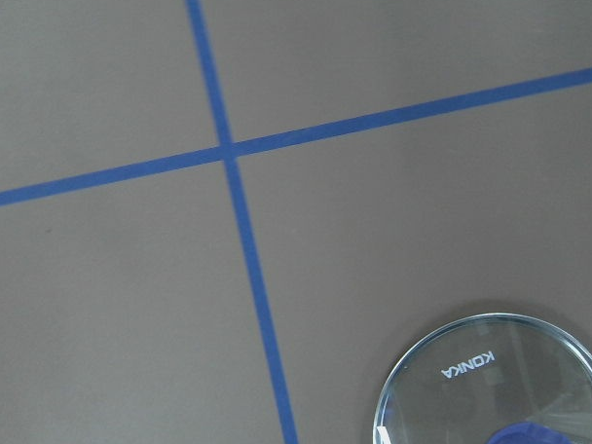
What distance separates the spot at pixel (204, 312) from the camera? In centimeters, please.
Approximately 32.6 centimetres

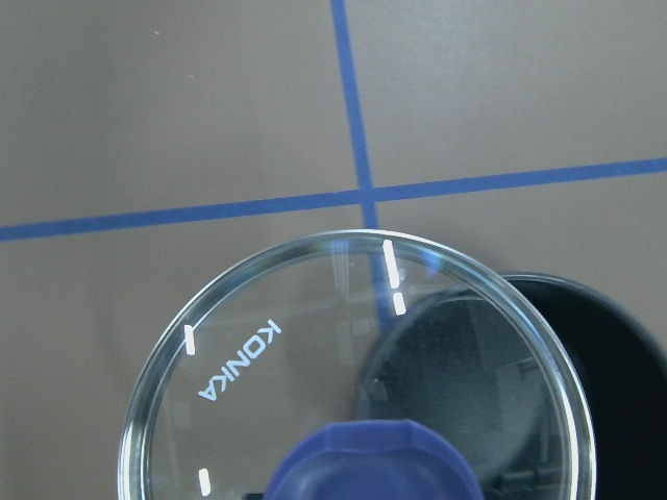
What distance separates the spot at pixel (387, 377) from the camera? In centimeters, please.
Approximately 26.0 centimetres

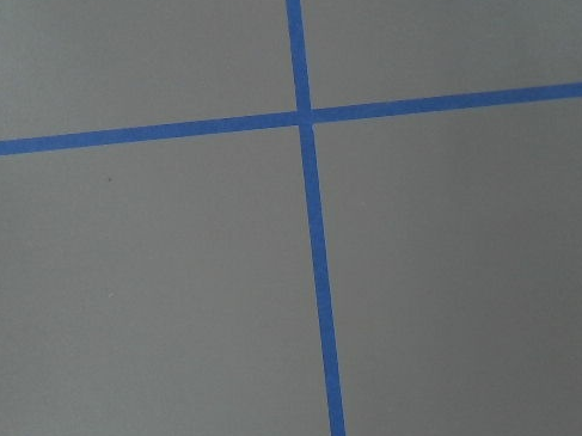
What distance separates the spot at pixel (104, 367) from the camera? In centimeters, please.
Approximately 37.6 centimetres

